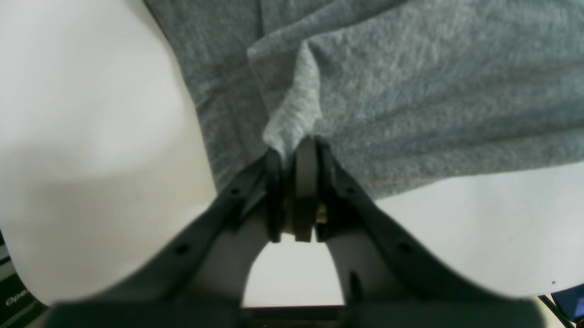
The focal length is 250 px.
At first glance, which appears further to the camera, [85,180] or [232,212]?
[85,180]

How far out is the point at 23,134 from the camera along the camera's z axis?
0.219 metres

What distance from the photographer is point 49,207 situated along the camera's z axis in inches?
9.03

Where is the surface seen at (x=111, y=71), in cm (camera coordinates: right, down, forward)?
(-14.1, -7.3, 18.7)

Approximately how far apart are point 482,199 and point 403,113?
0.244ft

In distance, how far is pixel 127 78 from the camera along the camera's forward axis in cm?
18.5

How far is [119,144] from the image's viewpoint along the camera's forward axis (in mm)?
197

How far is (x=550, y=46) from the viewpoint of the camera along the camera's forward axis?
11.8 centimetres

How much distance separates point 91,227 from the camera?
22.3cm

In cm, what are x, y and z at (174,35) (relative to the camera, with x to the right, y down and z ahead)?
(-8.2, -8.8, 16.5)

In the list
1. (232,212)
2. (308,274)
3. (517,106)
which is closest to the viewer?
(232,212)

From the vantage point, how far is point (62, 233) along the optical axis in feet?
0.767

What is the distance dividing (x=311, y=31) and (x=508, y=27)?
0.321ft

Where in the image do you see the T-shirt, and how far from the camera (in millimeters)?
(411, 83), 130 millimeters

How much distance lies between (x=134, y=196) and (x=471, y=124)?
0.802 ft

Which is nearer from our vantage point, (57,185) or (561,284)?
(561,284)

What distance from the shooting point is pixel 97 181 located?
0.690ft

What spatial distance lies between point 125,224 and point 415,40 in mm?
253
